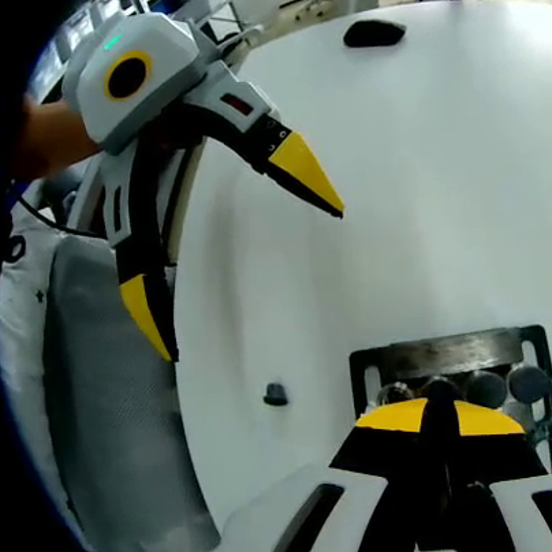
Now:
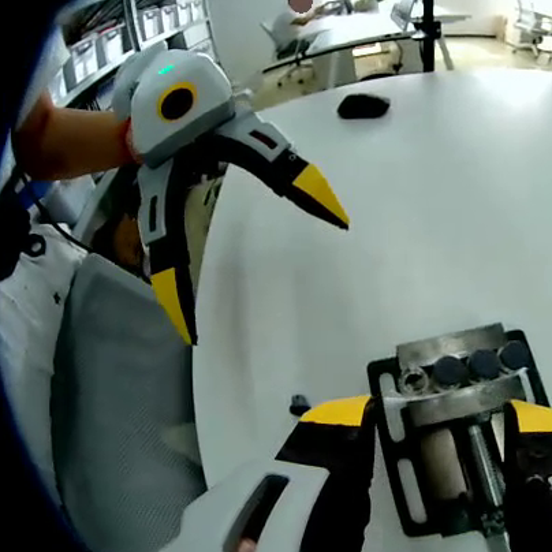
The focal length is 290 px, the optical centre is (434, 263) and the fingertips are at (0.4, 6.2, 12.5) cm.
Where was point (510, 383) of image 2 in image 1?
[519, 409]
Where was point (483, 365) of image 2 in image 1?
[487, 395]
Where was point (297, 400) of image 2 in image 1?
[272, 390]
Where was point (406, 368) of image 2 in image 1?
[390, 376]
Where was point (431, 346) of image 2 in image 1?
[425, 352]
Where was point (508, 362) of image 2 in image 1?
[520, 395]
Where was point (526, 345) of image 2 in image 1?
[545, 350]
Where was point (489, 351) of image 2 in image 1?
[498, 372]
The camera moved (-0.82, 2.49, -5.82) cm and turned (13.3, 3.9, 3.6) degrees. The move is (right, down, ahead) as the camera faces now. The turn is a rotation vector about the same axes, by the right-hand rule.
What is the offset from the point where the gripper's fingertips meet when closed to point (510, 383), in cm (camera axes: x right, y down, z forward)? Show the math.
Match in image 1: (519, 409)
Lens distortion: large, but it has little effect on this depth
Corrected for the turn = (519, 409) rotated by (-13.3, -3.9, -3.6) degrees = (522, 496)
Shift in y = 496 - 383 = 113 px
Pixels from centre = 496 - 263 = 233 px
Depth = (focal length * move down - pixels from centre * move ahead) / shift = (290 * 2.49 - 233 * (-5.82)) / 113 = (722.1 - (-1356.06)) / 113 = 2078.16 / 113 = 18.4 cm
Right of the camera: about 5.2 cm
Down from the camera: about 8.3 cm
Offset = (right, down, depth) - fingertips = (5.2, 8.3, 18.4) - (0.4, 6.2, 12.5) = (4.8, 2.1, 5.9) cm
Between the fingers? no
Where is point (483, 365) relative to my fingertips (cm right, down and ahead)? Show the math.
Match in image 1: (487, 395)
Lens distortion: large, but it has little effect on this depth
Corrected for the turn = (487, 395) rotated by (-13.3, -3.9, -3.6) degrees = (485, 482)
Shift in y = 482 - 365 = 117 px
Pixels from centre = 482 - 263 = 219 px
Depth = (focal length * move down - pixels from centre * move ahead) / shift = (290 * 2.49 - 219 * (-5.82)) / 117 = (722.1 - (-1274.58)) / 117 = 1996.68 / 117 = 17.1 cm
Right of the camera: about 3.0 cm
Down from the camera: about 6.3 cm
Offset = (right, down, depth) - fingertips = (3.0, 6.3, 17.1) - (0.4, 6.2, 12.5) = (2.6, 0.1, 4.6) cm
Between the fingers? no
